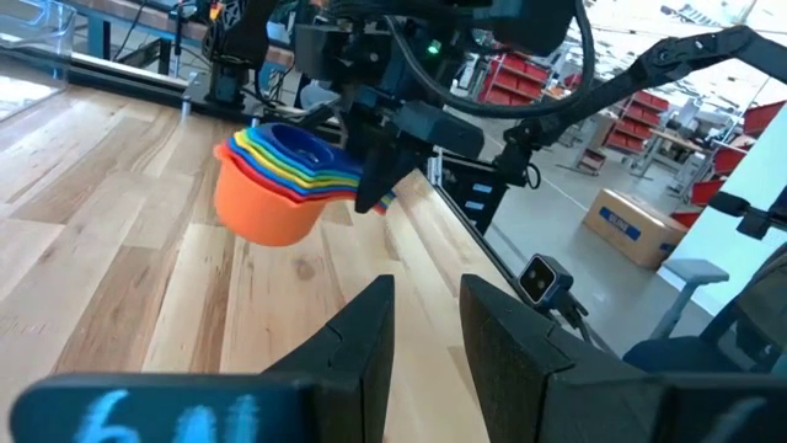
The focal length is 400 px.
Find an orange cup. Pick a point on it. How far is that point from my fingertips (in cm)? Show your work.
Where the fingertips would meet: pixel (433, 294), depth ≈ 11.0 cm
Orange cup: pixel (272, 220), depth ≈ 28.9 cm
Forward = object depth - fingertip depth = 28.9 - 11.0 = 17.9 cm
Right of the fingertips ≈ -10.0 cm
Down from the fingertips ≈ -2.2 cm
Straight-line distance = √(forward² + right² + down²) = √(17.9² + (-10.0)² + (-2.2)²) = 20.6 cm
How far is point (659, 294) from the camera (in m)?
2.969
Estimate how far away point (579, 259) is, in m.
3.087
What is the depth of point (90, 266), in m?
0.296
